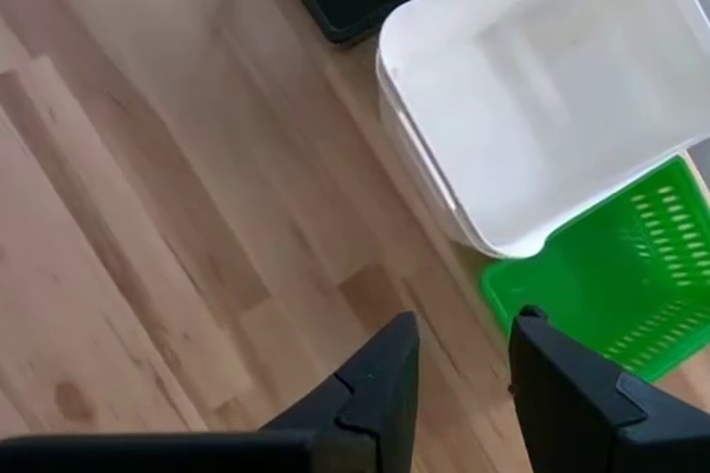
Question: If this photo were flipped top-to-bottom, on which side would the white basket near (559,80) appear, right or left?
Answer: Right.

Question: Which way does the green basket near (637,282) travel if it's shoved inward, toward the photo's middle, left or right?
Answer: Left.

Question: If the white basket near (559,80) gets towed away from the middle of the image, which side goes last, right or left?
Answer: Left.

